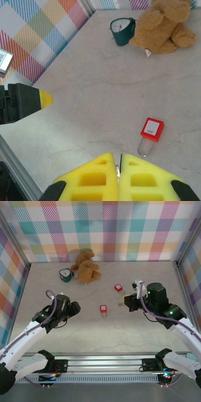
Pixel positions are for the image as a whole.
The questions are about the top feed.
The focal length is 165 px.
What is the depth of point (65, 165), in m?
0.433
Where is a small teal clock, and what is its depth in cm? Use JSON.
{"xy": [122, 29], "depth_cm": 54.1}
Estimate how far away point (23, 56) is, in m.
0.686
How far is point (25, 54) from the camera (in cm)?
68.9
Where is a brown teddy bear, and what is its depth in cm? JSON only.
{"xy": [163, 24], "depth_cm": 43.1}
